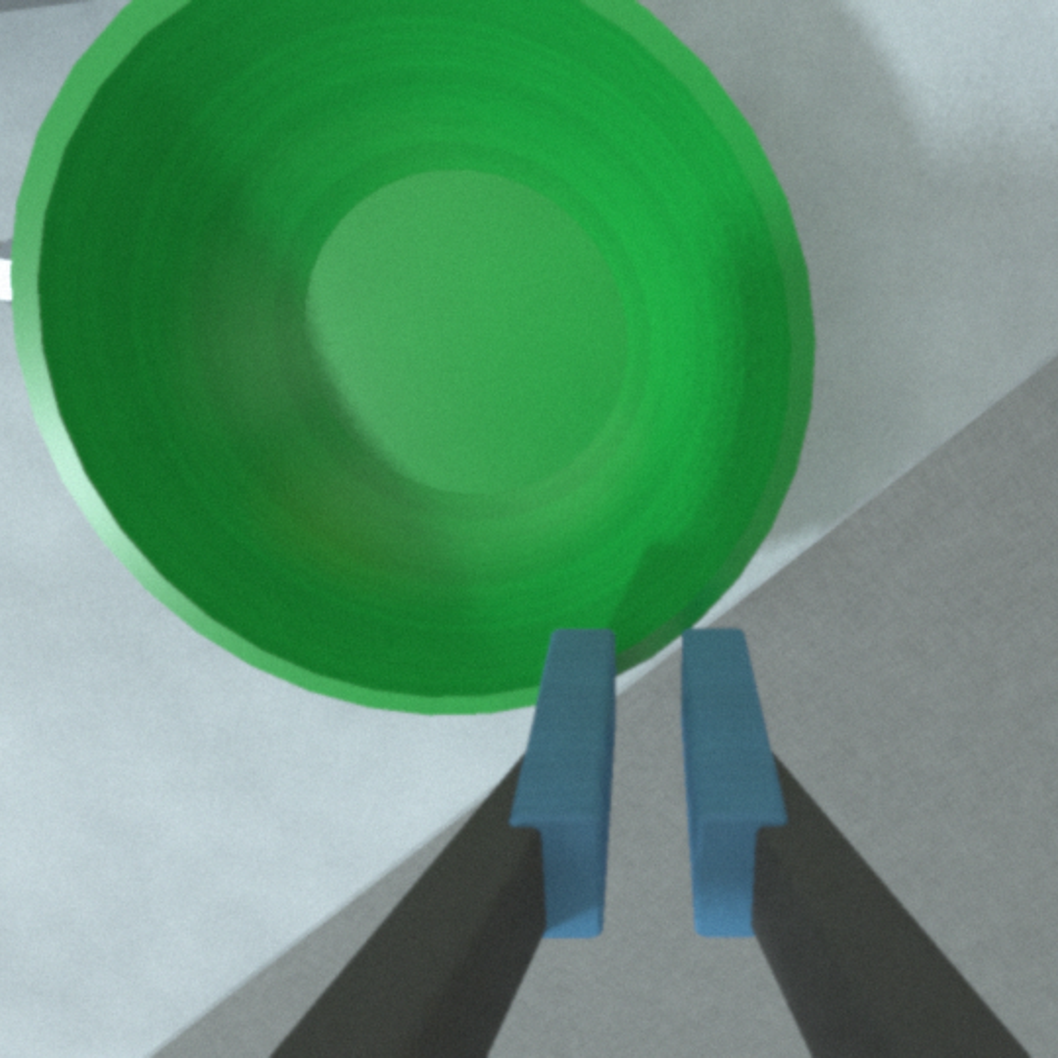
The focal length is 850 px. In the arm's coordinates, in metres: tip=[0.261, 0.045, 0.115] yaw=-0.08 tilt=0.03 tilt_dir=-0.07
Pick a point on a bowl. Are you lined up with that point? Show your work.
Bowl: at (412, 332)
Spot straight below the gripper: (642, 568)
Gap right in the picture ~ -0.034 m
Gap up in the picture ~ 0.041 m
Picture right, in the arm's axes = (cos(yaw), sin(yaw)) = (cos(-0.08), sin(-0.08)) = (0.997, -0.080)
Picture up, in the arm's axes = (-sin(yaw), cos(yaw)) = (0.080, 0.997)
Move = gap right * picture right + gap up * picture up = -0.034 * (0.997, -0.080) + 0.041 * (0.080, 0.997) = (-0.031, 0.044) m
New position = tip + move = (0.261, 0.045) + (-0.031, 0.044) = (0.230, 0.089) m
Distance to move = sqrt((-0.031)**2 + 0.044**2) = 0.054 m
Lined up (within 0.02 m)? 0.054 >= 0.02, so no
